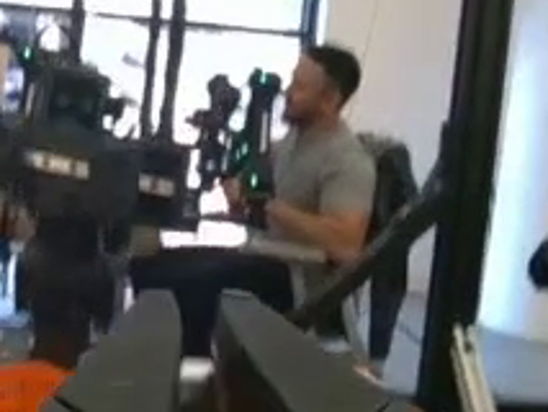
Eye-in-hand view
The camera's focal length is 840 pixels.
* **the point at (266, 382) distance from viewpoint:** 83 mm.
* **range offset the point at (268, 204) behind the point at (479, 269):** 1563 mm.
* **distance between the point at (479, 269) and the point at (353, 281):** 118 mm.
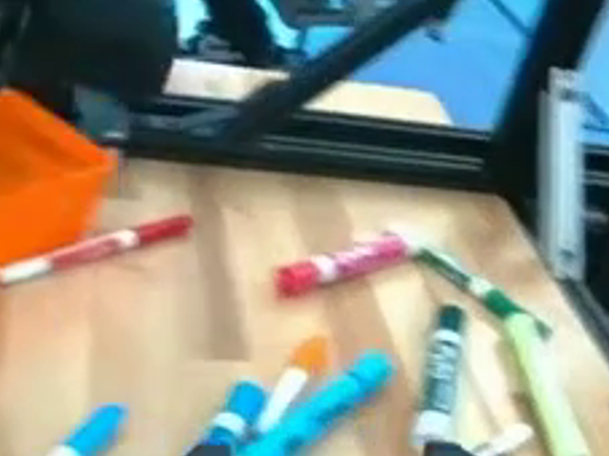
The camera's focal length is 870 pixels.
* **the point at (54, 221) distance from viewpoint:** 491 mm.
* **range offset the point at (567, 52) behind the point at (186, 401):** 213 mm.
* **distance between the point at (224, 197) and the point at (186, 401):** 208 mm.
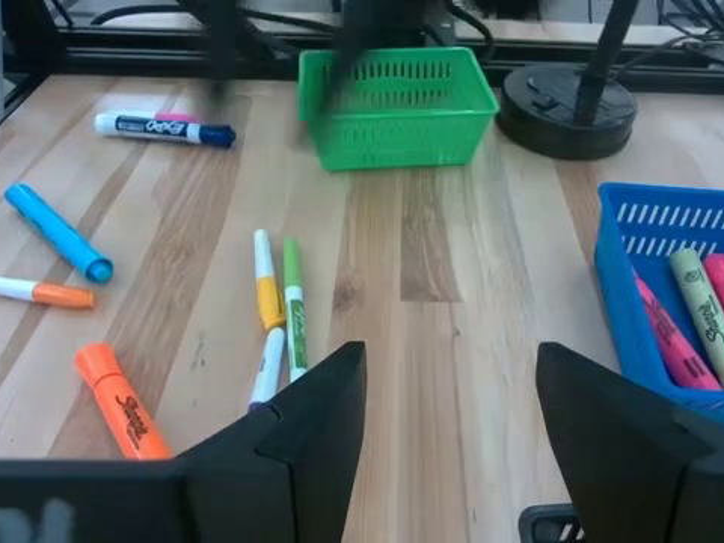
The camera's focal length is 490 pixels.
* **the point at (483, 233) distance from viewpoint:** 357 mm.
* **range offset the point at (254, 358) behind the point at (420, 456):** 44 mm.
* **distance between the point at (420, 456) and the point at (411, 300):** 102 mm.
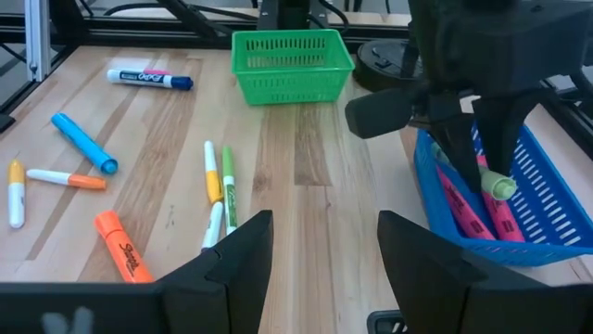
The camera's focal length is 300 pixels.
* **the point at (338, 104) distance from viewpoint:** 414 mm.
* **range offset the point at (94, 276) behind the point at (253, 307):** 168 mm.
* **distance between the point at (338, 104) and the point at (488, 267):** 367 mm.
